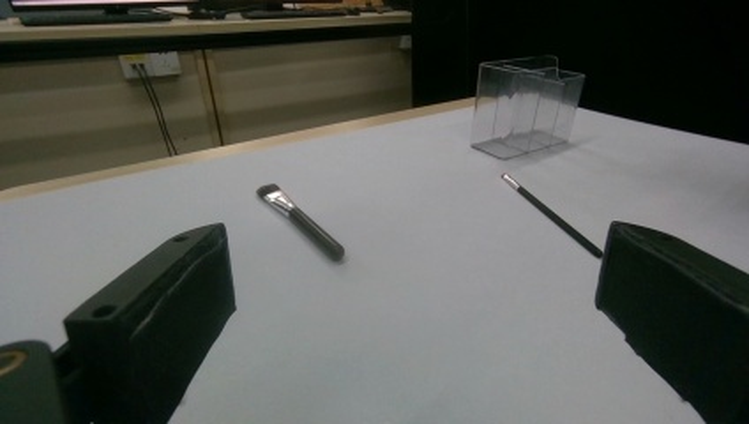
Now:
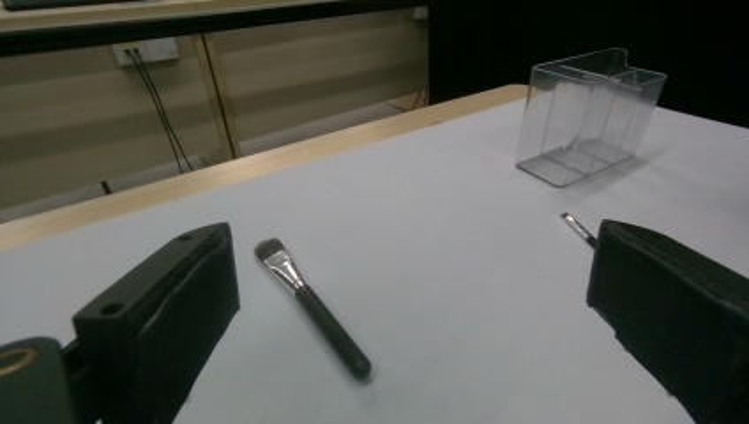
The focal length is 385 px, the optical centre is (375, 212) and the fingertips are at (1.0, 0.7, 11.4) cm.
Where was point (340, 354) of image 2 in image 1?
[320, 245]
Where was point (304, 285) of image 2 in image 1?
[295, 207]
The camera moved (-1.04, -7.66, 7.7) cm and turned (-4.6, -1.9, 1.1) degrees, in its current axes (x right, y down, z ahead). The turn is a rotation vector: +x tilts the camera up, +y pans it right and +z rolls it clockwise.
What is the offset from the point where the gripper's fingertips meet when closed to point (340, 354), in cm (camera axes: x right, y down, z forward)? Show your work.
In image 1: (320, 245)
Lens distortion: small
With the camera's turn undone = (320, 245) rotated by (4.6, 1.9, -1.1) degrees = (333, 215)
Parallax in y = 215 − 354 = -139 px
Pixels from centre = 215 − 212 = 3 px
Depth = (focal length × move down − pixels from centre × move ahead) / parallax = (385 × (-7.66) − 3 × 7.7) / (-139) = (-2949.1 − 23.1) / (-139) = -2972.2 / (-139) = 21.4 cm
Right of the camera = (x − centre x) × depth / focal length = (340 − 375) × 21.4 / 385 = -1.9 cm
Down from the camera = (y − centre y) × depth / focal length = (354 − 212) × 21.4 / 385 = 7.9 cm
From the fingertips = (right, down, depth) − fingertips = (-1.9, 7.9, 21.4) − (1.0, 0.7, 11.4) = (-2.9, 7.2, 10.0) cm
Between the fingers? no
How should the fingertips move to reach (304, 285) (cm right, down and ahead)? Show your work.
In image 1: (295, 207)
Lens distortion: small
With the camera's turn undone = (295, 207) rotated by (4.6, 1.9, -1.1) degrees = (308, 178)
Parallax in y = 178 − 285 = -107 px
Pixels from centre = 178 − 212 = -34 px
Depth = (focal length × move down − pixels from centre × move ahead) / parallax = (385 × (-7.66) − (-34) × 7.7) / (-107) = (-2949.1 − (-261.8)) / (-107) = -2687.3 / (-107) = 25.1 cm
Right of the camera = (x − centre x) × depth / focal length = (304 − 375) × 25.1 / 385 = -4.6 cm
Down from the camera = (y − centre y) × depth / focal length = (285 − 212) × 25.1 / 385 = 4.8 cm
From the fingertips = (right, down, depth) − fingertips = (-4.6, 4.8, 25.1) − (1.0, 0.7, 11.4) = (-5.6, 4.1, 13.7) cm
Between the fingers? no
